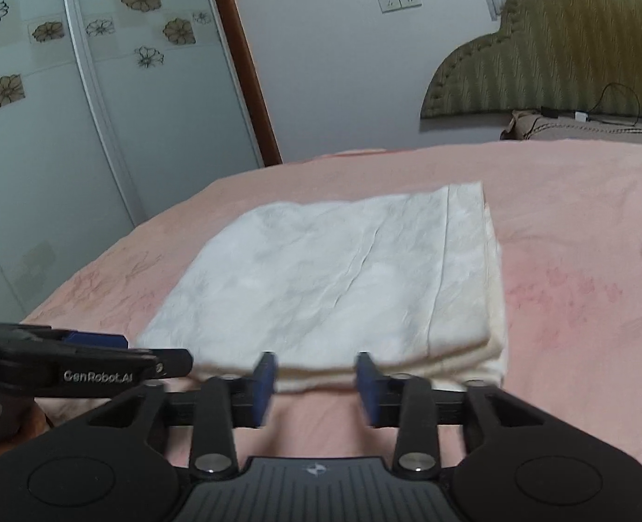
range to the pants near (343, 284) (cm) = 25
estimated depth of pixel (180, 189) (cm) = 121
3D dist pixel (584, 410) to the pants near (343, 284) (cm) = 18
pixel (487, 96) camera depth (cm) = 112
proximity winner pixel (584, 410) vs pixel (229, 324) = pixel (584, 410)
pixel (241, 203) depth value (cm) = 59
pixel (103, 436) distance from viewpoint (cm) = 6
